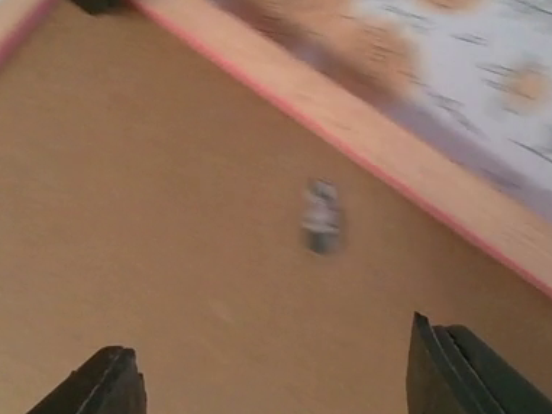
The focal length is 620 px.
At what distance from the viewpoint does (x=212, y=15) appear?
0.201 metres

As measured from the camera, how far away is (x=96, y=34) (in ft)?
0.706

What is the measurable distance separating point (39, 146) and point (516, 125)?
0.512 ft

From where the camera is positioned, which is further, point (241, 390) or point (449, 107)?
point (449, 107)

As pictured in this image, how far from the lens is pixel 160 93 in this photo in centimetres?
20.6

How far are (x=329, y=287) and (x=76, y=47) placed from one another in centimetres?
12.2

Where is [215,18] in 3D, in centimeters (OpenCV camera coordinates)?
(-2.0, -6.2, 20.1)

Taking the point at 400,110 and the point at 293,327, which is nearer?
the point at 293,327

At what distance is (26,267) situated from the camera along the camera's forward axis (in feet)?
0.650

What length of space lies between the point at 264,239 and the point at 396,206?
41 mm

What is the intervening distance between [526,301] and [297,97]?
88 mm

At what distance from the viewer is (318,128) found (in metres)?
0.191

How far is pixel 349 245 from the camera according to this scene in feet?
0.609

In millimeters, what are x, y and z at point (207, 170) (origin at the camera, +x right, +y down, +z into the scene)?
(-22, -12, 198)

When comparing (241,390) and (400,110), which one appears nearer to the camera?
(241,390)

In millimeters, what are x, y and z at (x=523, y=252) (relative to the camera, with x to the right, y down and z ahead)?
(68, 12, 172)

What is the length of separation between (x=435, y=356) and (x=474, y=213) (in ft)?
0.330

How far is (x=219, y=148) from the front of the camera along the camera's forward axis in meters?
0.198

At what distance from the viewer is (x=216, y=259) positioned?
190 millimetres

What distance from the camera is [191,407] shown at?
0.591 ft
